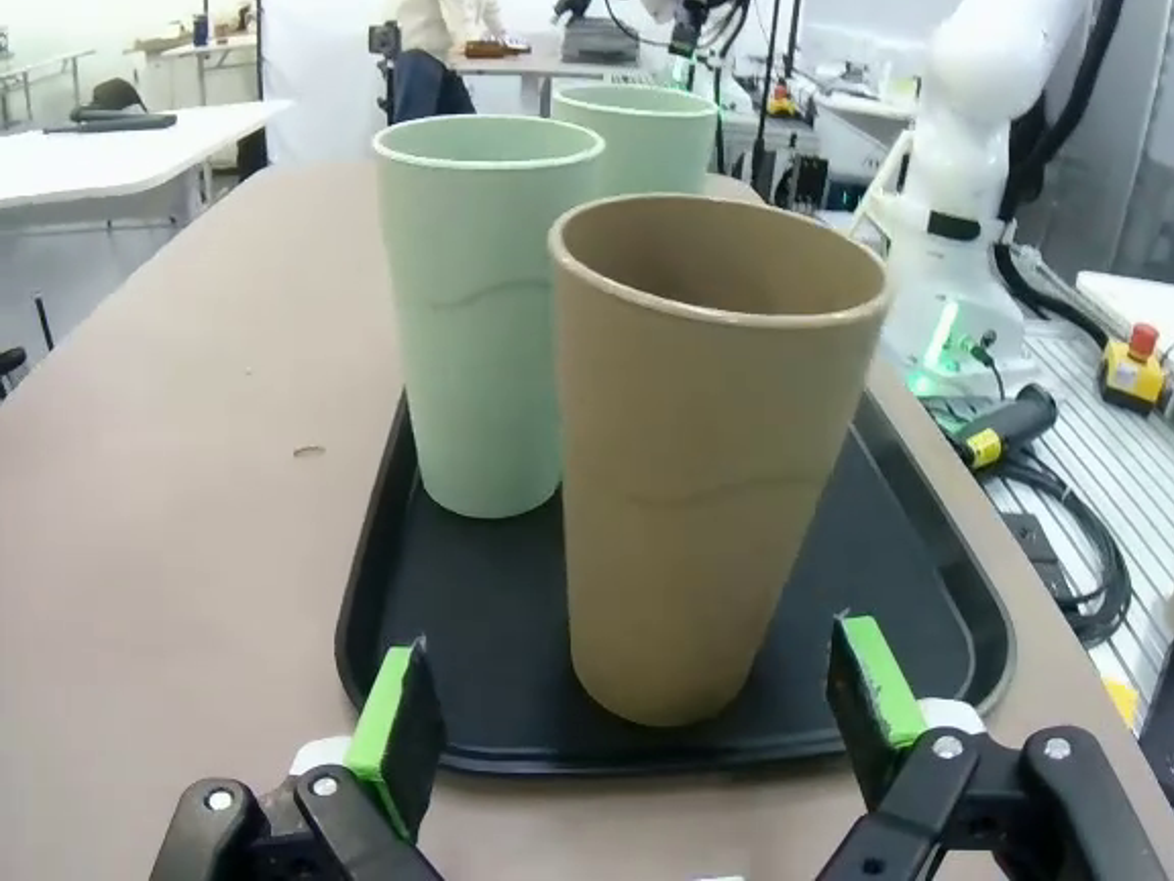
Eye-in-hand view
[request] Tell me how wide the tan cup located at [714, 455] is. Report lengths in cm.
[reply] approximately 7.2 centimeters
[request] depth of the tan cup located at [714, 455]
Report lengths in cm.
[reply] approximately 16.7 centimeters
